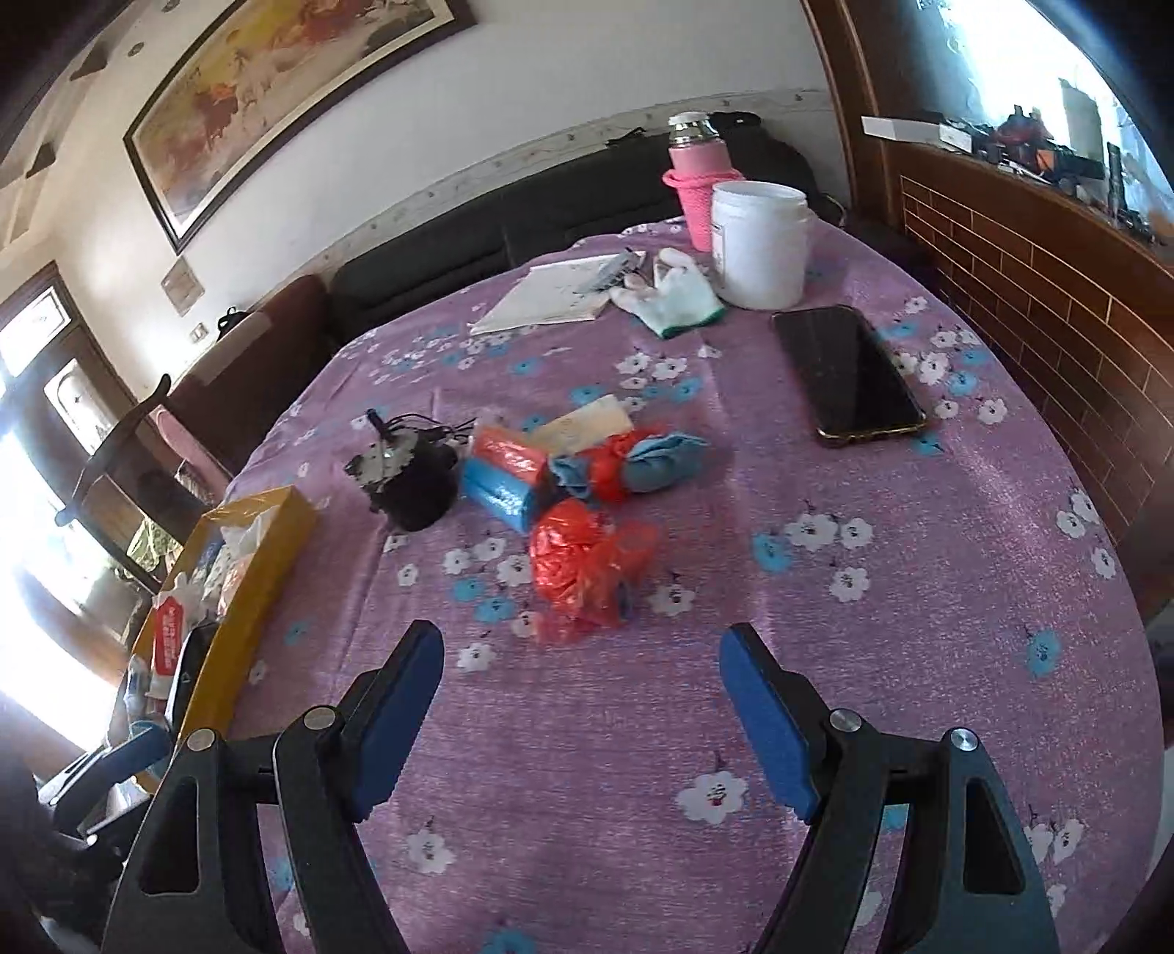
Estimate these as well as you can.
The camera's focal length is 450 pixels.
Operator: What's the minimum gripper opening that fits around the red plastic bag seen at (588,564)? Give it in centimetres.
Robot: About 5.3 centimetres across.
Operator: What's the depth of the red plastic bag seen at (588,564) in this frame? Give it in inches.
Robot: 8.0 inches or so.
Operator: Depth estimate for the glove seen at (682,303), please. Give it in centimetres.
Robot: Somewhere near 35.6 centimetres.
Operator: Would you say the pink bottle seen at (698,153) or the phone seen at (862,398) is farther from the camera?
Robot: Looks like the pink bottle.
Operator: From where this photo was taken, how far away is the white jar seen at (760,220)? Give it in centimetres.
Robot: It's 28.4 centimetres away.
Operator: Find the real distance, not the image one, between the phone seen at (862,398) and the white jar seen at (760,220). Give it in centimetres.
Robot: It's about 16.8 centimetres.
